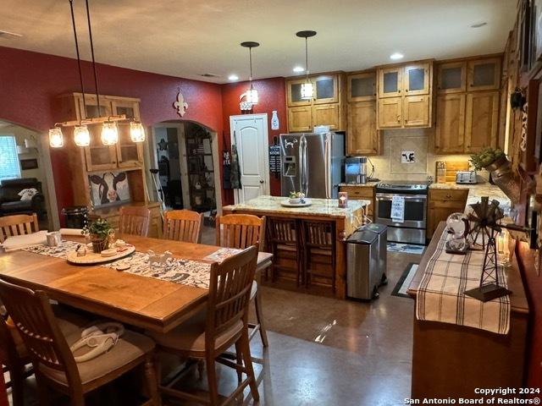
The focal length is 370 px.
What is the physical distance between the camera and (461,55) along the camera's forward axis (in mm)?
4965

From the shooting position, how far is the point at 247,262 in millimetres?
2078

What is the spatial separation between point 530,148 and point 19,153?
9.53 metres

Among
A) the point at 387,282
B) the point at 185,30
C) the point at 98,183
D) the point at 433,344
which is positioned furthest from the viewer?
the point at 98,183

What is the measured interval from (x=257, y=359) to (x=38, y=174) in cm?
781

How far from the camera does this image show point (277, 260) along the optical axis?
4207 millimetres

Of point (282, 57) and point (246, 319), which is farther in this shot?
point (282, 57)

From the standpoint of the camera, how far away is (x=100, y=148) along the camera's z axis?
4.46m

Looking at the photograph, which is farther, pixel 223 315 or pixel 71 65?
pixel 71 65

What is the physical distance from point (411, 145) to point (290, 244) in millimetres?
3084

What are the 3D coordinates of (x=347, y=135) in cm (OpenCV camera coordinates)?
(125, -110, 605)

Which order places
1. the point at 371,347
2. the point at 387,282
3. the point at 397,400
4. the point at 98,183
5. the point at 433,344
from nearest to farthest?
the point at 433,344 < the point at 397,400 < the point at 371,347 < the point at 387,282 < the point at 98,183

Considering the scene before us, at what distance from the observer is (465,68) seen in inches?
202

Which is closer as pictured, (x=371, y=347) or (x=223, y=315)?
(x=223, y=315)

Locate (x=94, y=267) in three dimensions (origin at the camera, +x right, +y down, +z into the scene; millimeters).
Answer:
(-1169, 429, 2447)

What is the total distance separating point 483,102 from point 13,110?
5.74m

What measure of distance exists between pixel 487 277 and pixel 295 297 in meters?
2.23

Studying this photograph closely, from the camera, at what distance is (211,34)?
353cm

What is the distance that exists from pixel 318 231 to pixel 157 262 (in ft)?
5.97

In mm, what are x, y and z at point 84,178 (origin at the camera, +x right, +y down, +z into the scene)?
(-2135, -276, 4227)

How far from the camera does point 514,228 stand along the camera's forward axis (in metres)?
1.63

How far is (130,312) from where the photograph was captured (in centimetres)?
181

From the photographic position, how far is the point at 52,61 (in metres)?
4.13
